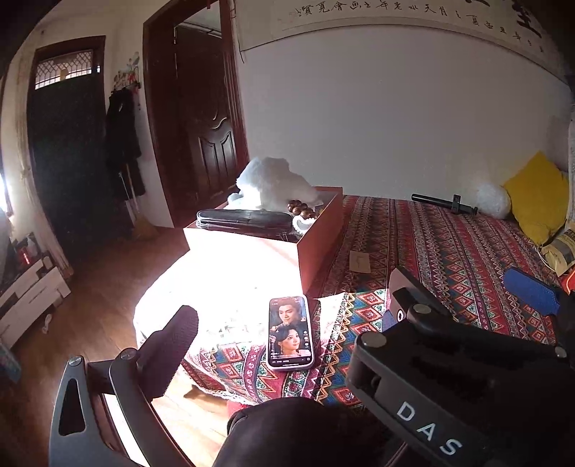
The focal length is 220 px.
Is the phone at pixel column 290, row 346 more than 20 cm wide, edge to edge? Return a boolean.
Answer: False
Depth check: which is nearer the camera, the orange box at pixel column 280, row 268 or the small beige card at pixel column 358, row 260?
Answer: The orange box.
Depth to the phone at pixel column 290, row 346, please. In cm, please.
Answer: 32.8 cm.
